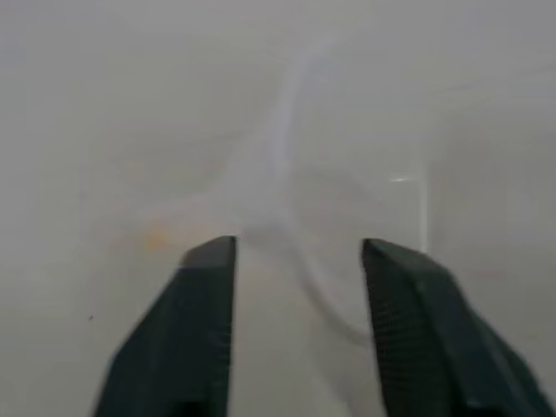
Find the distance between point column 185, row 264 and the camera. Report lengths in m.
Depth: 0.078 meters.
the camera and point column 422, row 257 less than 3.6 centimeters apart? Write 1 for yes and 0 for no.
0
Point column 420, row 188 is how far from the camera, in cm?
That's 13.8 centimeters.
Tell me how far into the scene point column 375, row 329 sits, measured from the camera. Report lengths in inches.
About 3.3 inches.
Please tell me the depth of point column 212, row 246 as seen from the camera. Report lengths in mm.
82 millimeters, roughly.
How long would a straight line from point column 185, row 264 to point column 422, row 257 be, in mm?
Around 40 millimeters, point to point.
